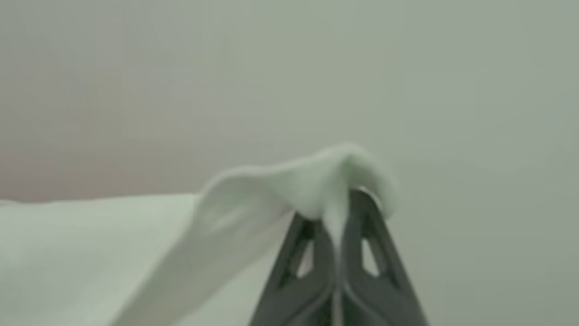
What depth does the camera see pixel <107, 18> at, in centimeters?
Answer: roughly 22.6 cm
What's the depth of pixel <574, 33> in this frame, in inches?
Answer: roughly 7.8 in
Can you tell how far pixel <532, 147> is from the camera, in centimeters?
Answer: roughly 21.8 cm
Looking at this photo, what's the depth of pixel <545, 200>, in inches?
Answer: roughly 8.9 in
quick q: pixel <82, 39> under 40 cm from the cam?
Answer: yes
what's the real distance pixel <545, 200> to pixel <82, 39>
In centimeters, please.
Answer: roughly 20.8 cm
